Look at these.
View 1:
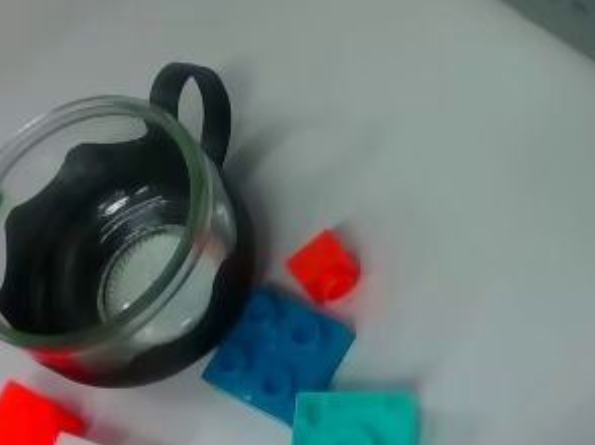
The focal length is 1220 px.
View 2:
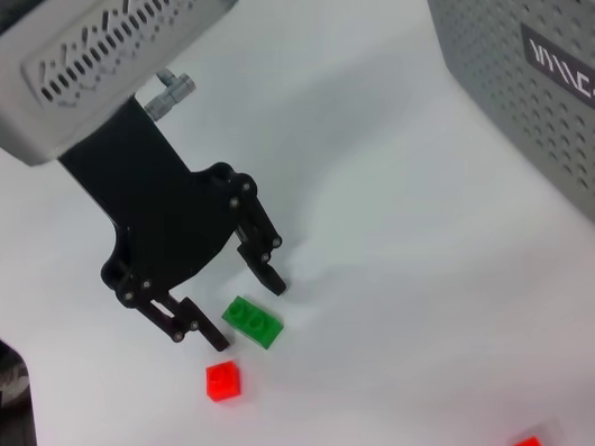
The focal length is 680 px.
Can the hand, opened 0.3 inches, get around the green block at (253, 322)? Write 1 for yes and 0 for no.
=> 0
